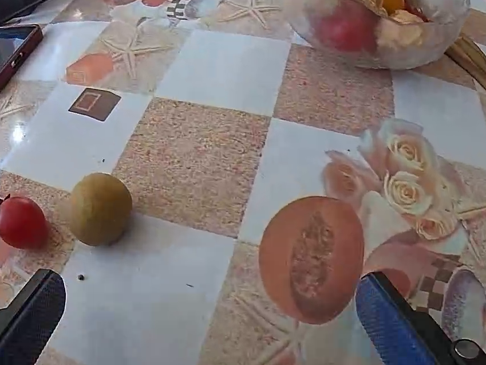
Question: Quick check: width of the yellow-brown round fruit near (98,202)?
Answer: 24 mm

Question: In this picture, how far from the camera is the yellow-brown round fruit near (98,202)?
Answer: 124 mm

